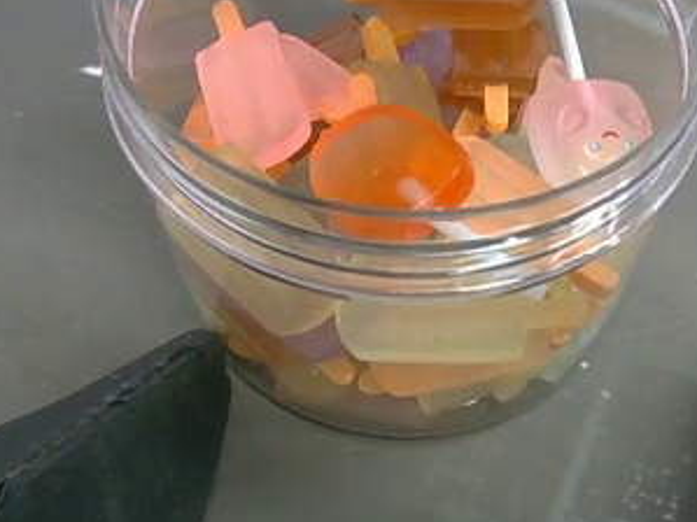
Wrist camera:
Roughly how far is the spot at pixel 194,203 from the spot at pixel 276,520 in the actual scene? (Unit: cm) Spell it out. Five centimetres
Roughly how far is the spot at pixel 278,89 from the spot at pixel 24,355 in the actual scene? (Unit: cm) Spell it out. Seven centimetres
Roughly how far is the spot at pixel 355,455 from the spot at pixel 297,488 in the actual scene? (Unit: cm) Spell it out. One centimetre
What's the camera's distance to the spot at pixel 24,355? (Unit: cm) Spell it out. Sixteen centimetres
Could you estimate how far the spot at pixel 276,520 is from the camera? (Unit: cm) Spell it out. Fifteen centimetres
Depth to the spot at pixel 26,471, please. (Unit: cm) Spell it out. Ten centimetres
How far back from the lens is the spot at pixel 194,203? (Unit: cm) Spell it out. Thirteen centimetres
